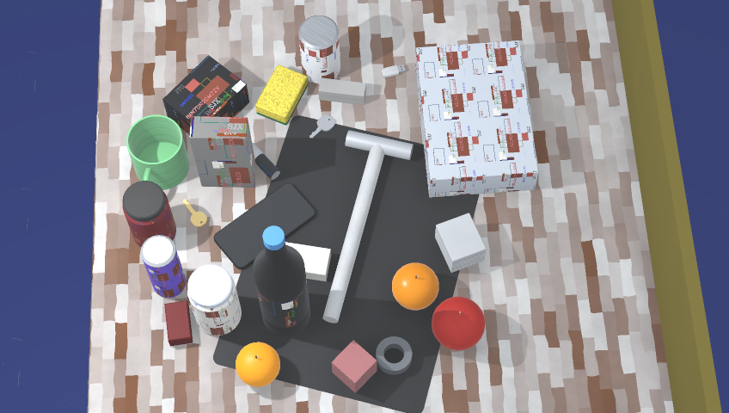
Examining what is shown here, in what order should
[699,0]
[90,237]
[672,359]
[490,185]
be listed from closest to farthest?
[672,359] < [490,185] < [90,237] < [699,0]

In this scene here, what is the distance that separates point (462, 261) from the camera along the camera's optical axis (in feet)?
7.30

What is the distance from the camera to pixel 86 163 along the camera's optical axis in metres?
3.38

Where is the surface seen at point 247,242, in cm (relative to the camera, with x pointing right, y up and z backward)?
(-18.9, -5.7, -227.1)

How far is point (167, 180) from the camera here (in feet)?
7.53

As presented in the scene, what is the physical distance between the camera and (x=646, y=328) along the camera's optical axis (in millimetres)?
2211

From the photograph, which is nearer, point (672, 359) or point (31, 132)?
point (672, 359)

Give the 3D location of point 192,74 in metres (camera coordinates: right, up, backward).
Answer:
(-0.287, 0.219, -2.343)

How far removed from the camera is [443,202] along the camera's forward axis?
230.7 cm

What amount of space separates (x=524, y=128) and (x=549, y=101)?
120mm

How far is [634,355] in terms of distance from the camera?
2.19 m

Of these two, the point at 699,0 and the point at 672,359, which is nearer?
the point at 672,359

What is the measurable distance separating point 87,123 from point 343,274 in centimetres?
139.4

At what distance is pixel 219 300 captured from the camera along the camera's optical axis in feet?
6.89

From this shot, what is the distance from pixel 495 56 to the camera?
92.53 inches

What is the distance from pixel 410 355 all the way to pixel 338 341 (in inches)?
4.65

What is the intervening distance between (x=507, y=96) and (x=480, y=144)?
99 millimetres
